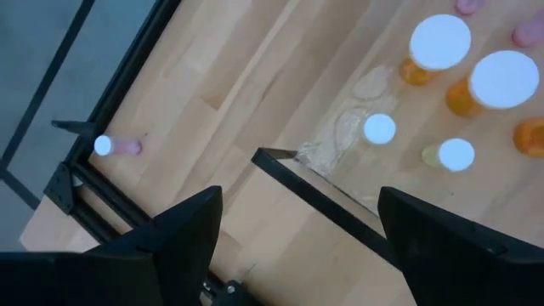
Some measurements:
What is the maximum extent of the stray bottle located at (x=440, y=36)? Roughly is fine.
7 centimetres
Quick check: width of the stray bottle located at (x=440, y=36)? Roughly is fine.
4 centimetres
